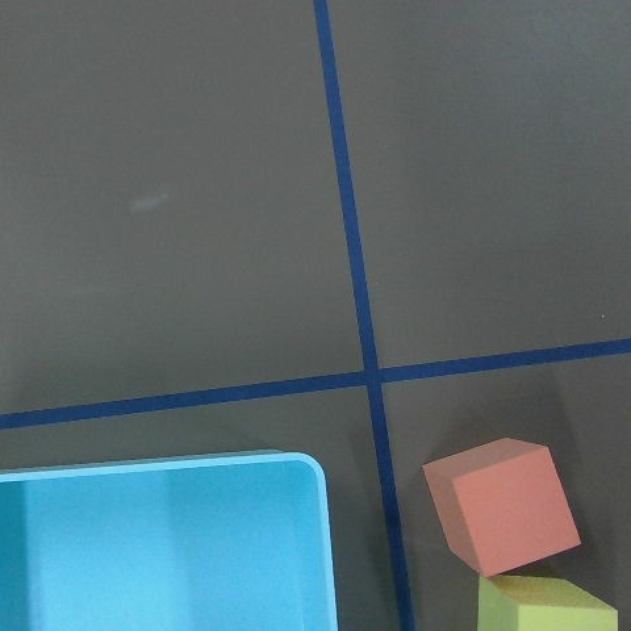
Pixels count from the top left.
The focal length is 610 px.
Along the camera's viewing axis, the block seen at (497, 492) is 36.4 cm out.
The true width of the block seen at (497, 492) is 8.0 cm.
